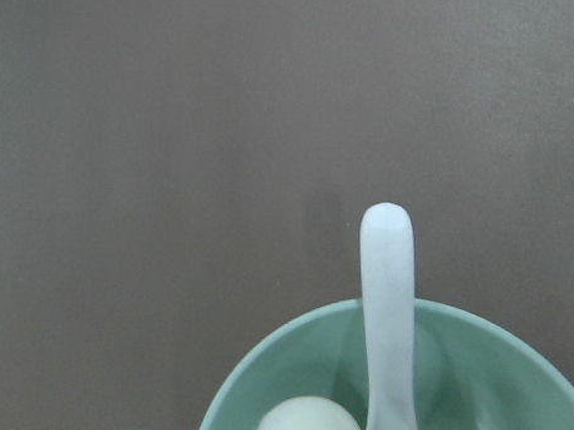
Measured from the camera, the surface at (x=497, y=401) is 0.209m away.
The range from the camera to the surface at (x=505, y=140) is 0.259m.
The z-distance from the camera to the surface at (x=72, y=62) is 0.316m.
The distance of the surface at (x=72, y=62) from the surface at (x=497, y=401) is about 0.268m.
